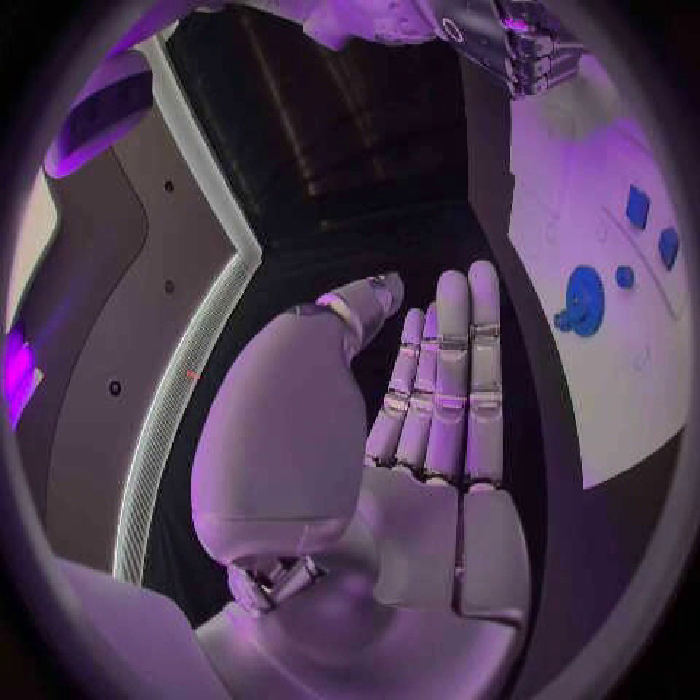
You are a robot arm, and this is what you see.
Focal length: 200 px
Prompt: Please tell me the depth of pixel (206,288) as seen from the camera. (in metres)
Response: 1.635 metres.

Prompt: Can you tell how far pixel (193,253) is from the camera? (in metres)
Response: 1.490 metres.

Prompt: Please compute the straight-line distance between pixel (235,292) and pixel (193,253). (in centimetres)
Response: 55.5 centimetres.

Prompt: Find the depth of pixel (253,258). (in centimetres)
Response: 193.3 centimetres.

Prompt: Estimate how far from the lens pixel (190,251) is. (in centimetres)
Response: 146.7 centimetres.

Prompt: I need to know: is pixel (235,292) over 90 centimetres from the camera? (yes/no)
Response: Yes.

